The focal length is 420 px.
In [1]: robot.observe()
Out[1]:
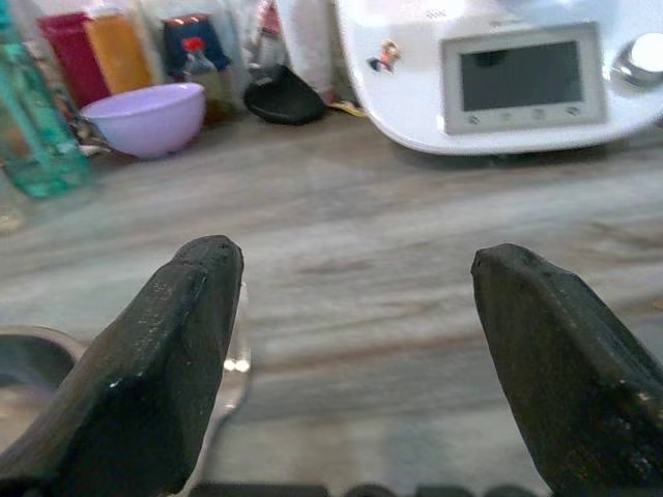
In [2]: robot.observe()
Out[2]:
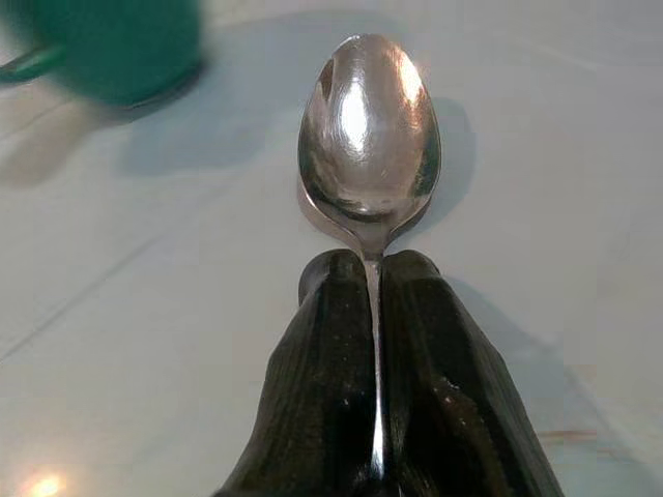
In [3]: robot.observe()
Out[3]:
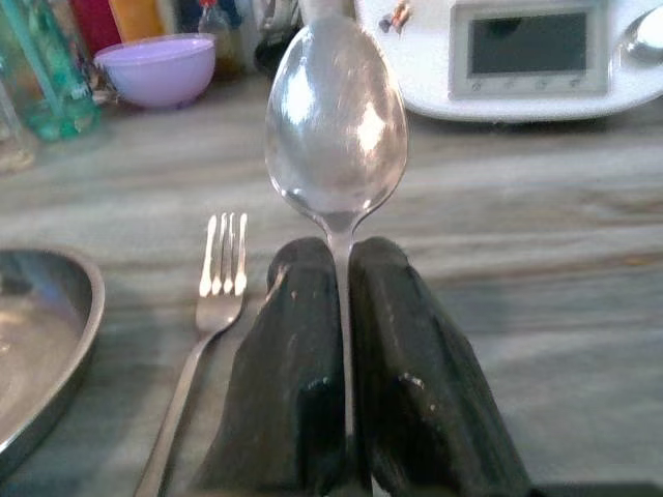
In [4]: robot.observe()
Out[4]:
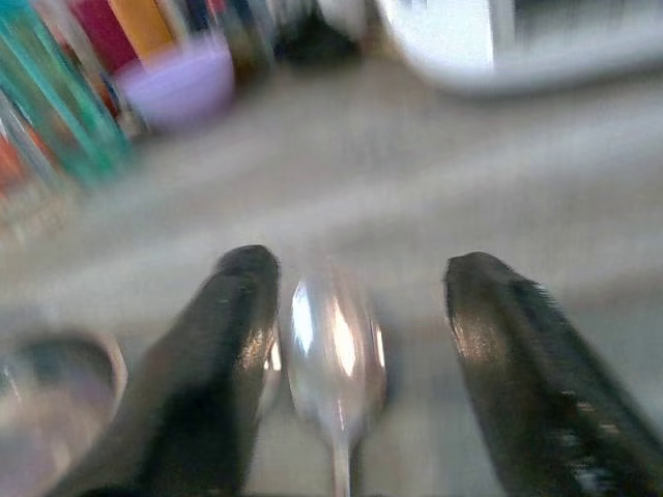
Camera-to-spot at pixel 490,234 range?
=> 203 mm
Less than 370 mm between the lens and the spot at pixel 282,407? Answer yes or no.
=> Yes
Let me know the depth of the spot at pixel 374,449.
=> 143 mm
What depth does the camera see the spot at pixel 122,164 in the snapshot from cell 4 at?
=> 448 mm
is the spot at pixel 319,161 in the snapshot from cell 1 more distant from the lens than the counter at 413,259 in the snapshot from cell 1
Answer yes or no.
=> Yes
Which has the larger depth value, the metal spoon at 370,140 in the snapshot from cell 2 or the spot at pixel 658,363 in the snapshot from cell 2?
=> The metal spoon at 370,140 in the snapshot from cell 2
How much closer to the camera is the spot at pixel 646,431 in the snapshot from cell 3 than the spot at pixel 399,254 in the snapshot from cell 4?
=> 73 mm
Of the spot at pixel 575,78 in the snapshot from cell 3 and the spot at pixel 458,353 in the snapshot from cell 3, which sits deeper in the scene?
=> The spot at pixel 575,78 in the snapshot from cell 3
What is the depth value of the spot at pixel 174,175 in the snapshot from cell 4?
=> 382 mm
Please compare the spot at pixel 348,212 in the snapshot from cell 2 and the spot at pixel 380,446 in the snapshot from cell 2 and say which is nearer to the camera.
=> The spot at pixel 380,446 in the snapshot from cell 2
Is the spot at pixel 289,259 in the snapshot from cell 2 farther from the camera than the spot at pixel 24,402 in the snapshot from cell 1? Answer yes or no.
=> No
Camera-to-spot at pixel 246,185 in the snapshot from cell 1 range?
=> 394 mm
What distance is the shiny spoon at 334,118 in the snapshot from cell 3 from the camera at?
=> 121 mm
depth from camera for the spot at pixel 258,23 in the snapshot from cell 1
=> 545 mm
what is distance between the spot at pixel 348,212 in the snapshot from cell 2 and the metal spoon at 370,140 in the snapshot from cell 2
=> 21 mm
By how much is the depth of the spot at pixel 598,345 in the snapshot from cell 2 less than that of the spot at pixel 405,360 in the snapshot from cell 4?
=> 69 mm
